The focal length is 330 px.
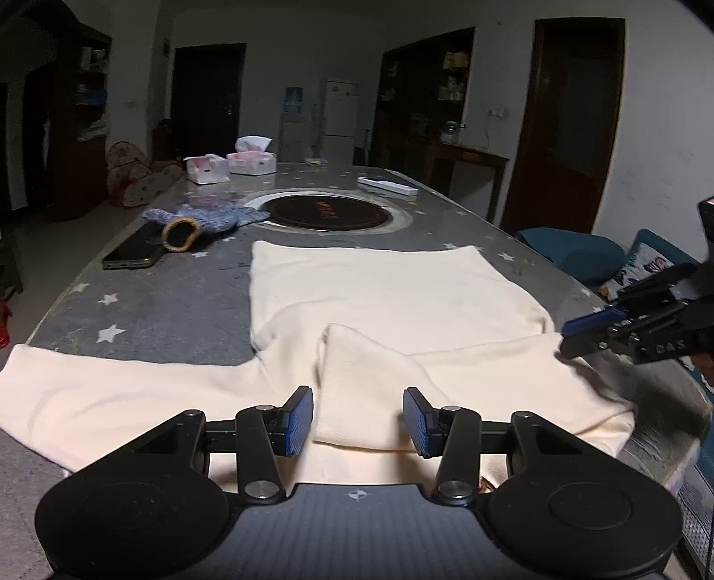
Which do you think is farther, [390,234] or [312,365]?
[390,234]

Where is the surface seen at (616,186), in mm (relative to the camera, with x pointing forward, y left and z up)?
(1415, -1526, 755)

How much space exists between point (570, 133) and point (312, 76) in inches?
144.13

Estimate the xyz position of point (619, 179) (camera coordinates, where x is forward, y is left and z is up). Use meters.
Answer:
(1.379, -1.534, 0.792)

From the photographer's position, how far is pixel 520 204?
2272 millimetres

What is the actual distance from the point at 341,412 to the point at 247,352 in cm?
9.3

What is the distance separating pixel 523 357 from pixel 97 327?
35.6 centimetres

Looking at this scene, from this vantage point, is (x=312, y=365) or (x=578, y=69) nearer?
(x=312, y=365)

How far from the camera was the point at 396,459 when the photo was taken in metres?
0.158

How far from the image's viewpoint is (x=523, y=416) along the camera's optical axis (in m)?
0.089

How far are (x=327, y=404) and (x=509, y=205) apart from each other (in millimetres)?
2621

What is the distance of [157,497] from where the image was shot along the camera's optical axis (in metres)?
0.049

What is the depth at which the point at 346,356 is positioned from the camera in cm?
18.6

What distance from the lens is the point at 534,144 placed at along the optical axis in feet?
6.594

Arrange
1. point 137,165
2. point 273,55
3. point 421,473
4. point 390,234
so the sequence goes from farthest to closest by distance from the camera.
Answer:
1. point 273,55
2. point 137,165
3. point 390,234
4. point 421,473

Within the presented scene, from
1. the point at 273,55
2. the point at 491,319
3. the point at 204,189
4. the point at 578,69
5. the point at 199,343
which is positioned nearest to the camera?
the point at 199,343

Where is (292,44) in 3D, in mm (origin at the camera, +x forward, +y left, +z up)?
(3467, 933, 3807)

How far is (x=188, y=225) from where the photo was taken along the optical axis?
344 millimetres

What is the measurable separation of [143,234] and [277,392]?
351mm

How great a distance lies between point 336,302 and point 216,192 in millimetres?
512

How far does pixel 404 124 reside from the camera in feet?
12.699

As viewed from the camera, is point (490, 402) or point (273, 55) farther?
point (273, 55)

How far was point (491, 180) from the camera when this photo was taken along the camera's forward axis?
2490mm
